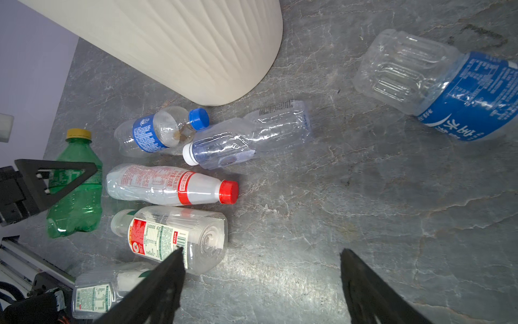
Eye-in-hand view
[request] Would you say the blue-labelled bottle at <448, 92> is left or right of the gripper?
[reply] right
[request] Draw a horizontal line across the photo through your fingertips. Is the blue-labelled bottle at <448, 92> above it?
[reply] yes
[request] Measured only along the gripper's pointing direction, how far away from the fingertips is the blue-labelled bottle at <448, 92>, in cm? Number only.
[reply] 9.8
